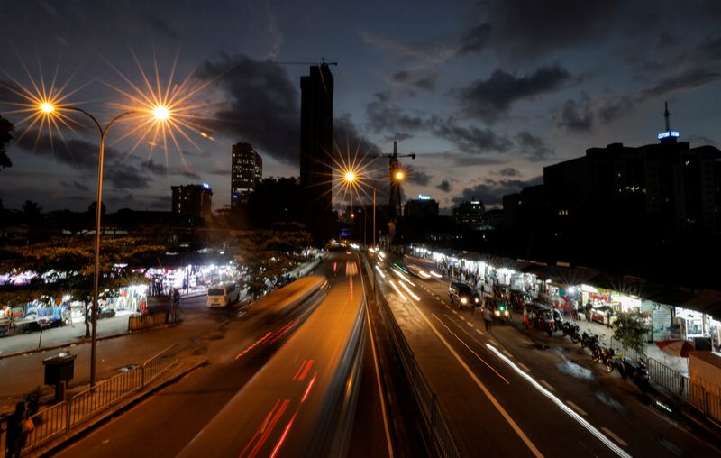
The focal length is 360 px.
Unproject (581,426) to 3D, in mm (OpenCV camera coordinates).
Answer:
(6344, 5672, 10359)

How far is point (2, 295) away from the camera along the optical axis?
48.0ft

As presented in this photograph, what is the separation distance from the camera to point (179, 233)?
4534 cm

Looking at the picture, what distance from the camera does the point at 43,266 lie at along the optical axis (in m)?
16.1

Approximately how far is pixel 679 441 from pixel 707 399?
7.25 ft

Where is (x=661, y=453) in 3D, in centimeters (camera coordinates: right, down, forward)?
(762, 568, 913)

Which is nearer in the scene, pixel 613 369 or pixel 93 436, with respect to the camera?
pixel 93 436

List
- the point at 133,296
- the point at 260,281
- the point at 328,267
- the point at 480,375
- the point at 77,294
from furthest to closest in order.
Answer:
the point at 328,267 → the point at 260,281 → the point at 133,296 → the point at 77,294 → the point at 480,375

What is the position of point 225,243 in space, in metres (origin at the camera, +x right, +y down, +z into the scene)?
(-17.94, 1.98, 48.09)

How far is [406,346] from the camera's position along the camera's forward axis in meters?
14.0

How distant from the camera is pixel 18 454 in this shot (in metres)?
8.30

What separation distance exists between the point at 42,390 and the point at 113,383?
229 cm

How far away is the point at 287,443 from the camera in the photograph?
28.7 ft

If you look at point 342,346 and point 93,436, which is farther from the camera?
point 342,346

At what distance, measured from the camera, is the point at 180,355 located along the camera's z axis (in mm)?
16484

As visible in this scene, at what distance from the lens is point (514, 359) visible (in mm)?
16250

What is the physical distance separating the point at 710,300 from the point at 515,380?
9342 millimetres

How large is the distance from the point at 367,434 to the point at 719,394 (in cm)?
1028

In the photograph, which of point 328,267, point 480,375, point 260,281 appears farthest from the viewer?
point 328,267

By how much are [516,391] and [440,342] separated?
6.38 metres

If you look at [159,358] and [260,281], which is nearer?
[159,358]

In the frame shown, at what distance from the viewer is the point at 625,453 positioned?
9125 millimetres

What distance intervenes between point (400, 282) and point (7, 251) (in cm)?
3304
